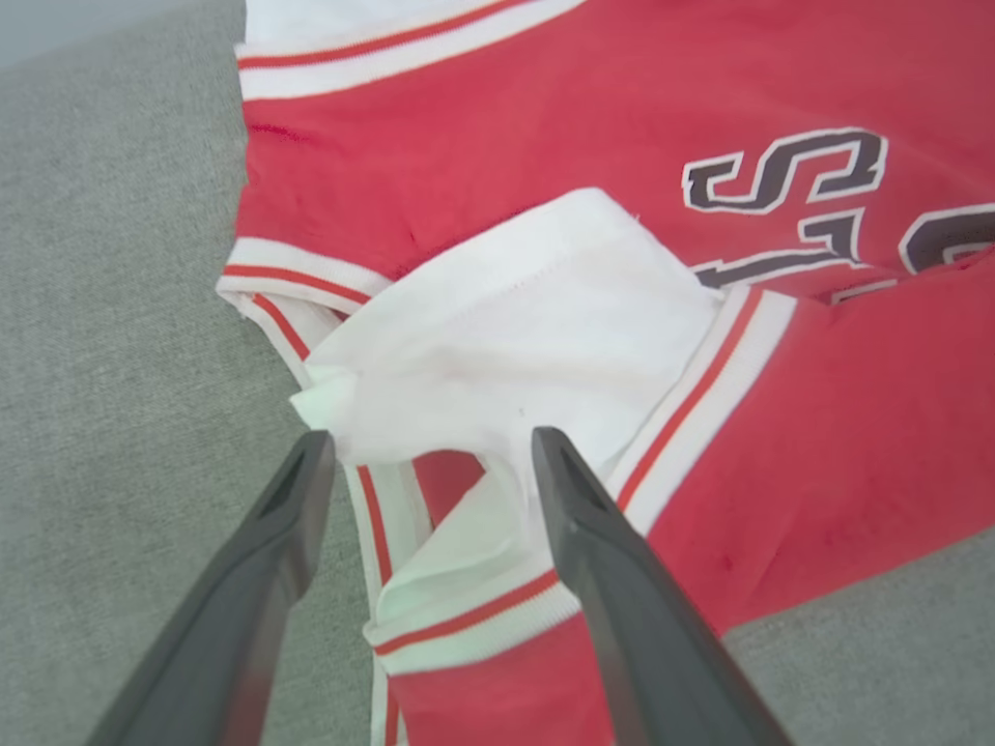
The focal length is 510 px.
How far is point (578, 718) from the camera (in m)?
0.138
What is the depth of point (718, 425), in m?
0.155
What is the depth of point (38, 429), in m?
0.180
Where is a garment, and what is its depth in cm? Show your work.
Location: (809, 436)
Edge pixels: (611, 200), (825, 593)
Size in pixels = √((825 − 611)² + (593 − 200)²) = 447 px
Physical size ≈ 14.3 cm
Distance from the camera = focal length × physical size / size in pixels = 510 × 14.3 / 447 = 16.3 cm
